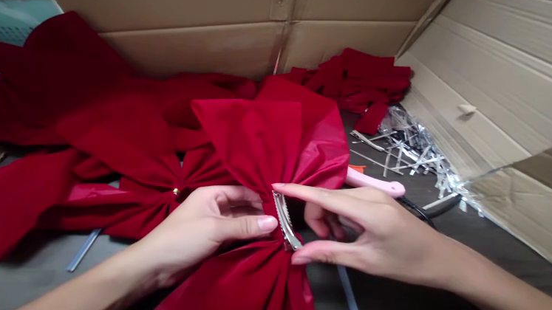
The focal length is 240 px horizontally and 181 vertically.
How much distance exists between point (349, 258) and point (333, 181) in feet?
0.339

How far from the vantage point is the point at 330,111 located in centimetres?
30.7

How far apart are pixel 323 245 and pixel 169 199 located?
169 mm

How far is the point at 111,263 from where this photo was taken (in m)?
0.184

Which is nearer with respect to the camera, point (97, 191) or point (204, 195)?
point (204, 195)

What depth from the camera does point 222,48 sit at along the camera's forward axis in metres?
0.392

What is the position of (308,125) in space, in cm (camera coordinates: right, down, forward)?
(3.7, -4.8, 28.6)

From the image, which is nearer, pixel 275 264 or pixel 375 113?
pixel 275 264

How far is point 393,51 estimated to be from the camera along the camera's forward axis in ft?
1.639

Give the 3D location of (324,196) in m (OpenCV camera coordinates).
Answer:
(0.035, 0.039, 0.203)

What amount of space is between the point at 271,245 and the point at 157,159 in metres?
0.185

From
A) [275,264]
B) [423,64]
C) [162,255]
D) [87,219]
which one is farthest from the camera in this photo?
[423,64]

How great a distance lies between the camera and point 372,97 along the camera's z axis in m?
0.481

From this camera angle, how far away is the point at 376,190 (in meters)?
0.214

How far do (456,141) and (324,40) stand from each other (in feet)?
1.058

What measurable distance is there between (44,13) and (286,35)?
404 mm

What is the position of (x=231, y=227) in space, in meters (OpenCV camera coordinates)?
(-0.038, 0.076, 0.210)

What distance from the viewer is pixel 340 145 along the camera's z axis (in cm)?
30.5

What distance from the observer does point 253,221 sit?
222 millimetres

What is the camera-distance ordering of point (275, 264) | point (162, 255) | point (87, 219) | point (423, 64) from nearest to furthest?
point (162, 255) → point (275, 264) → point (87, 219) → point (423, 64)

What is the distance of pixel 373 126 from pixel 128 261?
1.369ft

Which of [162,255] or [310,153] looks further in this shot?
[310,153]

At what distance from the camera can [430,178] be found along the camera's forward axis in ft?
1.289
